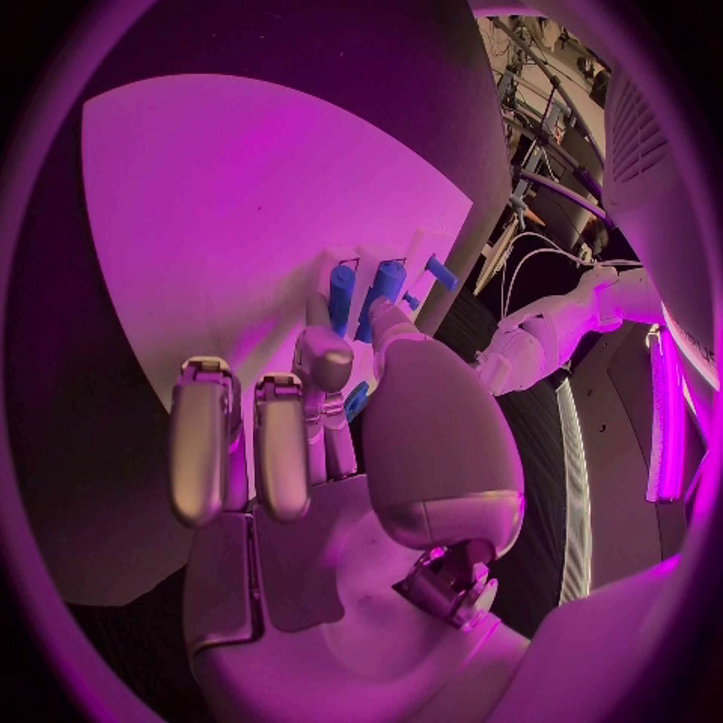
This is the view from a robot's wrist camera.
Query: From where this photo was taken, how far away is the long blue block @ [389, 286]? Use centimeters. Tell me briefly.
Result: From the lens, the long blue block @ [389, 286] is about 14.4 centimetres away.
Query: What's the depth of the spot at pixel [246, 401] in this frame? Use centimeters. Tell me briefly.
Result: From the viewpoint of this photo, the spot at pixel [246, 401] is 14.3 centimetres away.
Query: Could you check if the spot at pixel [413, 237] is closer to the camera than 9 centimetres?
Result: No.
